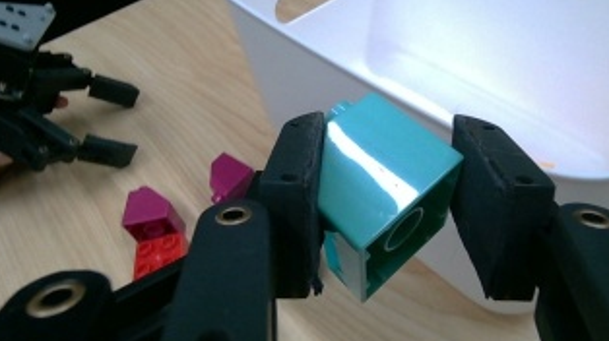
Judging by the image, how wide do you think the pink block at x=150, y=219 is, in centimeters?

~3.4 cm.

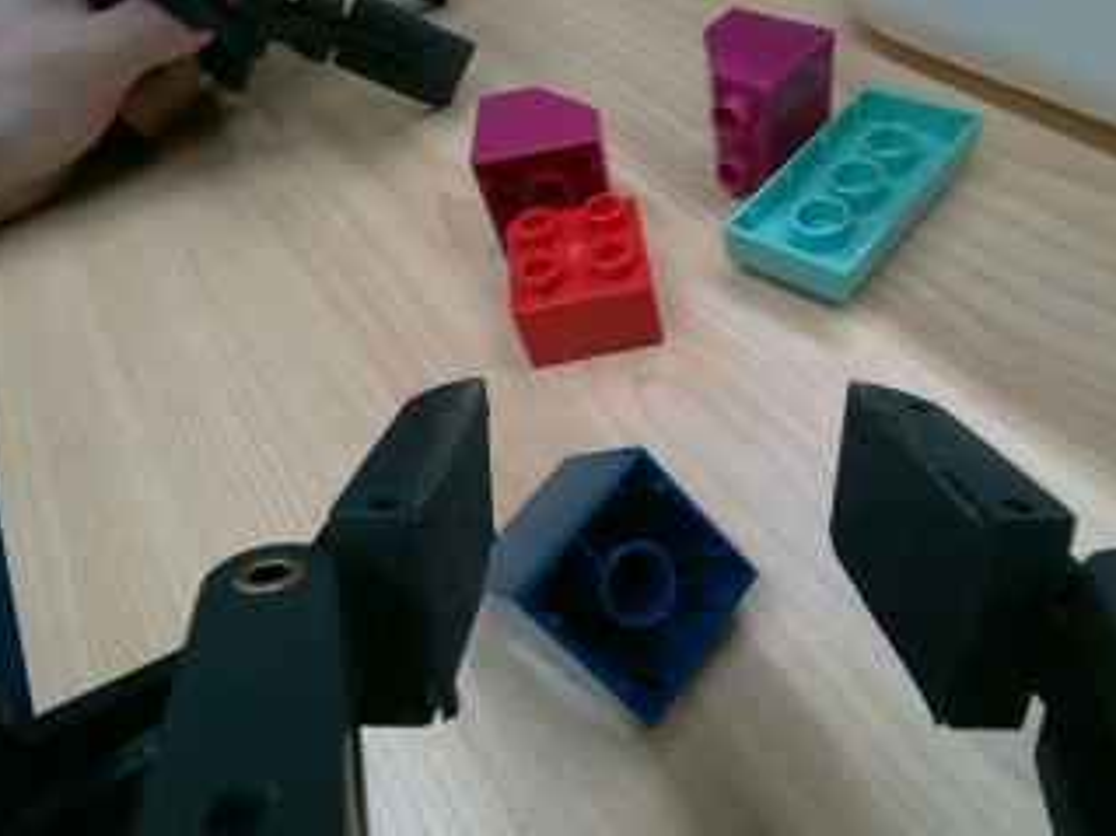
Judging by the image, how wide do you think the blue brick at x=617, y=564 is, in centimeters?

~3.9 cm.

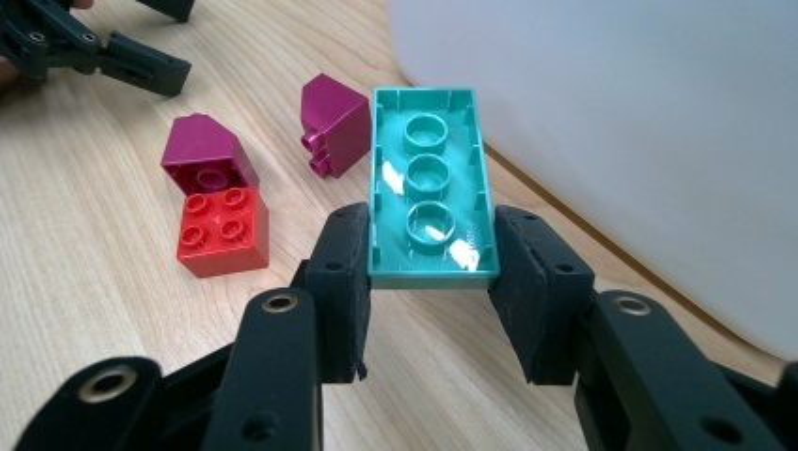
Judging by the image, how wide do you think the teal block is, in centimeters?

~3.2 cm.

